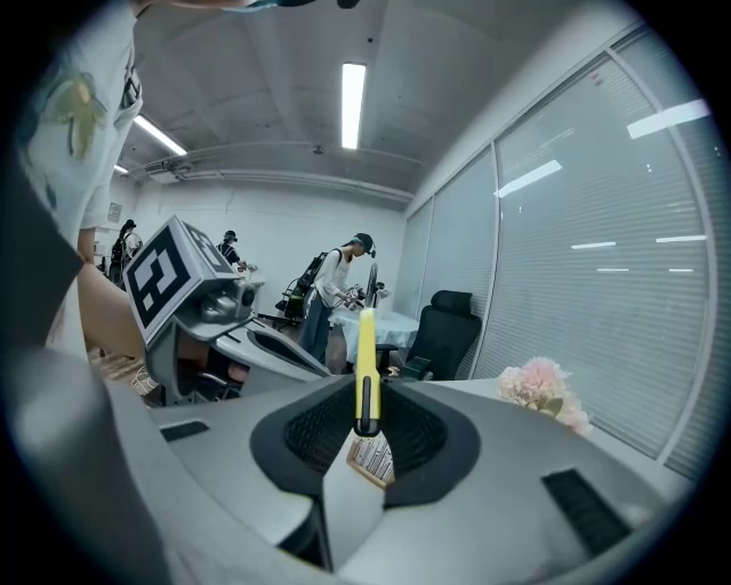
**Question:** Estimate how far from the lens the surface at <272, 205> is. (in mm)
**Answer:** 3109 mm

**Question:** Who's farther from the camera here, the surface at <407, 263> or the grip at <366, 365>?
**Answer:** The surface at <407, 263>

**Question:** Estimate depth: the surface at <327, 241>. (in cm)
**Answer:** 323.6 cm

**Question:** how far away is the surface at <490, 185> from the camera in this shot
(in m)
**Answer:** 1.022 m

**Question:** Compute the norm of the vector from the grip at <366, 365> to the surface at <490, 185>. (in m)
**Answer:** 1.550 m

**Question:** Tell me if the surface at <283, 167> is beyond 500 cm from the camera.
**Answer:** Nope

